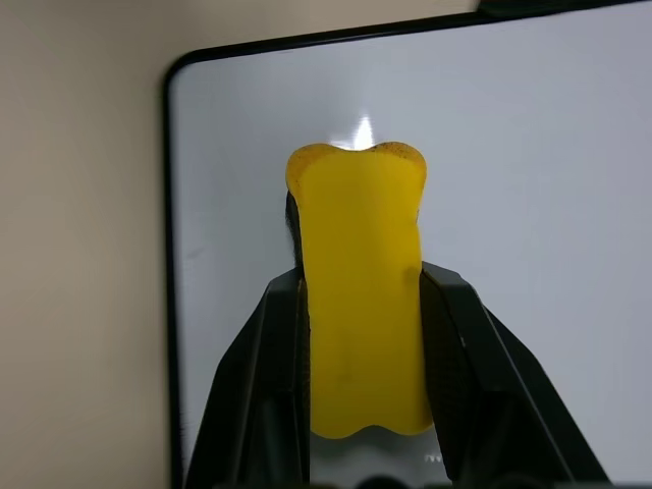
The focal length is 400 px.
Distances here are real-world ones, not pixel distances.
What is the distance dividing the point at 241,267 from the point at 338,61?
7.8 centimetres

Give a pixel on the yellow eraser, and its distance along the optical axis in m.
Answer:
(365, 306), 0.088 m

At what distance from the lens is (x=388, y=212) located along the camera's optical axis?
0.095 metres

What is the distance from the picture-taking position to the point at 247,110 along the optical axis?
0.434 feet

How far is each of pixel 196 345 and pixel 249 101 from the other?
0.080 metres

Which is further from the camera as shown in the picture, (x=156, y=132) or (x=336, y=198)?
(x=156, y=132)

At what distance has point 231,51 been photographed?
0.139m

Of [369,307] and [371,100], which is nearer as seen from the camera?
[369,307]

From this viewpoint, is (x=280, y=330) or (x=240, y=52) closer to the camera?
(x=280, y=330)

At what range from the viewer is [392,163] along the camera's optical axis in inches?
3.86

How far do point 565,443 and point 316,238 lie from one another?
0.059m

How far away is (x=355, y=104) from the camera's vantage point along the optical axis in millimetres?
134

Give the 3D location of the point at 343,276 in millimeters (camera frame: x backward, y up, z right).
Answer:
(-90, -7, 5)

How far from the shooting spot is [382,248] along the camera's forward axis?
0.092m

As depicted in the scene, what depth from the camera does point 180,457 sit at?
113mm

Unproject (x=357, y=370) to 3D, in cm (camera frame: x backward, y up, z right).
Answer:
(-8.6, -2.7, 0.8)

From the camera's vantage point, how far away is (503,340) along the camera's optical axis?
0.224 ft

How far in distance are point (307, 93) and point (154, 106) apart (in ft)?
0.171
